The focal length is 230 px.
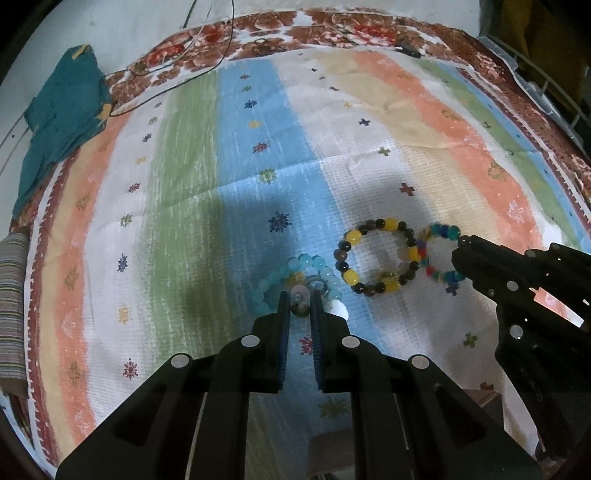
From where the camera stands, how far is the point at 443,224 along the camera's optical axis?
0.208 m

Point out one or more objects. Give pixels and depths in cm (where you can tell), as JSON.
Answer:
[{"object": "teal garment", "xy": [59, 110]}, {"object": "pastel charm bracelet", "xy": [300, 300]}, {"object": "striped cushion", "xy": [11, 295]}, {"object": "turquoise bead bracelet", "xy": [314, 266]}, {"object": "striped cloth", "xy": [369, 147], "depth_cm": 25.3}]

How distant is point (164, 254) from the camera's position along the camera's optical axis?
20.7cm

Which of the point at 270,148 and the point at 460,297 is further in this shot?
the point at 270,148

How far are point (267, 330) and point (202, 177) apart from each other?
0.737ft

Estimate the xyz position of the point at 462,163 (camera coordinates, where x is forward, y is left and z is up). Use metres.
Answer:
(0.245, -0.229, 0.114)

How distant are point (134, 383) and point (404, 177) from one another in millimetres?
366

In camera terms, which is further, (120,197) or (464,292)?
(120,197)

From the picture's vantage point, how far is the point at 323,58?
39.2 centimetres

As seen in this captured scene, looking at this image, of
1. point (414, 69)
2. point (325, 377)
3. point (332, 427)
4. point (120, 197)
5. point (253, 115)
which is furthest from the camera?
point (414, 69)

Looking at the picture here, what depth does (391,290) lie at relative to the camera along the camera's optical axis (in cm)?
18.7

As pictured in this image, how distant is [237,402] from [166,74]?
2.359 ft

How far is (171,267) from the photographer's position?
0.662 ft

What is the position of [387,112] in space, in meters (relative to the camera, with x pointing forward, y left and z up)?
(0.291, -0.137, 0.204)

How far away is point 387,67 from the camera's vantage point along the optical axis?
0.375 metres

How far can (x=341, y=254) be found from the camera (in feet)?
0.661

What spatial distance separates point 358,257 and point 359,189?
0.075 m

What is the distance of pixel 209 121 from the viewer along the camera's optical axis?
0.978 feet
